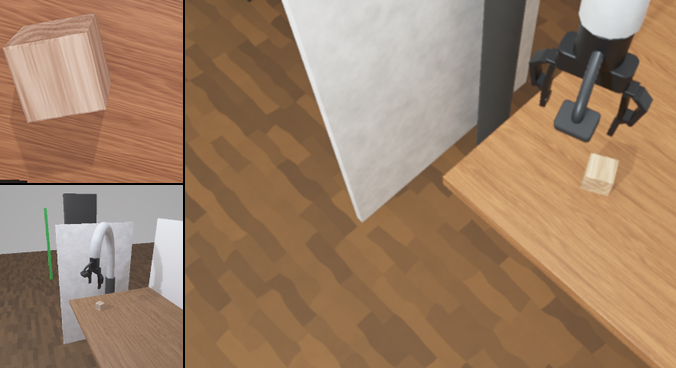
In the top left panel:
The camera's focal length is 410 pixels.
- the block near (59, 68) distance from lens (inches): 8
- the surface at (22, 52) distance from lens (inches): 8
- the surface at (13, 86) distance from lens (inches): 10
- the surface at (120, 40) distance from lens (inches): 10
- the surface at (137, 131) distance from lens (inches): 11
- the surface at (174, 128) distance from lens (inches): 10
